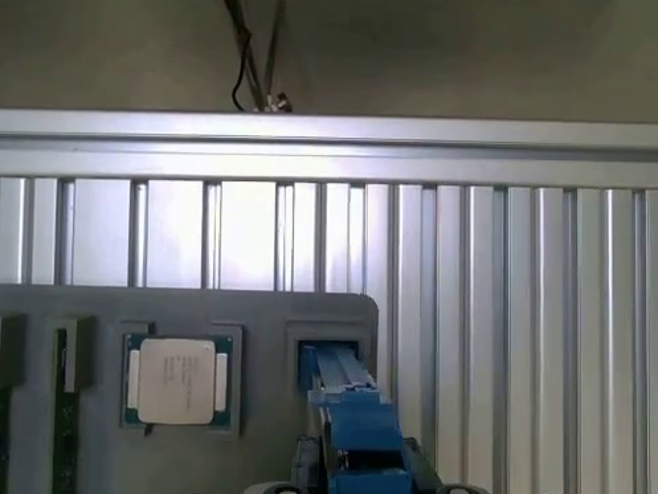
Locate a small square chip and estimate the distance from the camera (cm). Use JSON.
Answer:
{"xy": [175, 382], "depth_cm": 25.3}

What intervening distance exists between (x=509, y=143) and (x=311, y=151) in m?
0.111

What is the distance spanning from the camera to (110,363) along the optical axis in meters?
0.264

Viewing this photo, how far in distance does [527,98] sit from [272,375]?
1083 millimetres

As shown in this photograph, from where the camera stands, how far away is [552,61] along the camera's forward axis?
3.850ft

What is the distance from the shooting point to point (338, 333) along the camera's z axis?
245mm

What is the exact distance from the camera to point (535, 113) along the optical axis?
45.70 inches

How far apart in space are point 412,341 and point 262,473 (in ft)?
0.345

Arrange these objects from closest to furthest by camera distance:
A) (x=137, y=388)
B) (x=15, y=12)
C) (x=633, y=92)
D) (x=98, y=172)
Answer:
(x=137, y=388) < (x=98, y=172) < (x=15, y=12) < (x=633, y=92)

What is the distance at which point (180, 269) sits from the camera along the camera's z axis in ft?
0.920

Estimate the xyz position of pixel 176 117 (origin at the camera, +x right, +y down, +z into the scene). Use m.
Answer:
(-0.083, -0.071, 0.282)

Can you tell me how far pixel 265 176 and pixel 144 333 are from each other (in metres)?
0.103

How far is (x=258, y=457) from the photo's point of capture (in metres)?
0.267

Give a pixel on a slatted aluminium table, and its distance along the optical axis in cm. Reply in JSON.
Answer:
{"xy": [530, 326], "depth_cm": 29.1}

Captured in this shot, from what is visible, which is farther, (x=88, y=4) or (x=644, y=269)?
(x=88, y=4)

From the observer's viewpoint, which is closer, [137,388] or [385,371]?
[137,388]

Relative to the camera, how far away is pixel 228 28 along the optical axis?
3.729 feet

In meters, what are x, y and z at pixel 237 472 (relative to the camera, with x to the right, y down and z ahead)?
(-0.047, 0.116, 0.266)

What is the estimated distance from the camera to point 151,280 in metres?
0.279
